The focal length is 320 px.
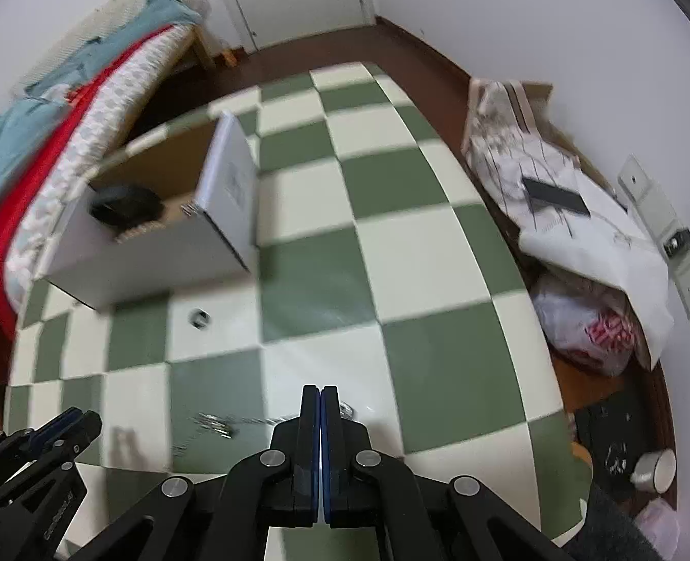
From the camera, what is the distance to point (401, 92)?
1.064 feet

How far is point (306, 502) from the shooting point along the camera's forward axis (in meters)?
0.06

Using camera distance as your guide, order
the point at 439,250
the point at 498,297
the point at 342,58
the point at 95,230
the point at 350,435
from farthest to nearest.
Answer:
the point at 342,58 → the point at 95,230 → the point at 439,250 → the point at 498,297 → the point at 350,435

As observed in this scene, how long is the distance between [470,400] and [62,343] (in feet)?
1.21

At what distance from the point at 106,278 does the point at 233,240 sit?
0.374 ft

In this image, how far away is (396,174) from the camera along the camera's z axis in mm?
250

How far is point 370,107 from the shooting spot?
1.016 feet

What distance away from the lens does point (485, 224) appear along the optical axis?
0.21 m

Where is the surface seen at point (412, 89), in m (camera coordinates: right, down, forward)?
(0.294, -0.810, 1.133)

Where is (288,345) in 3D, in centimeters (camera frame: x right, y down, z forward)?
(-3.5, 4.0, 19.0)

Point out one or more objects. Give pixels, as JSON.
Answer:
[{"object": "silver chain", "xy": [220, 422]}]

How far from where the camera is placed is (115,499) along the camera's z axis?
0.14m

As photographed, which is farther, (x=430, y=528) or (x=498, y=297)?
(x=498, y=297)

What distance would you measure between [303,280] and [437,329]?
0.306 ft

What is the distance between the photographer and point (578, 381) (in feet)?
1.70

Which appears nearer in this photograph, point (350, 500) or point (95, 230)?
point (350, 500)

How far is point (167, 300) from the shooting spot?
8.75 inches

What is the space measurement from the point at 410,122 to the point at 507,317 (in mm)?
214
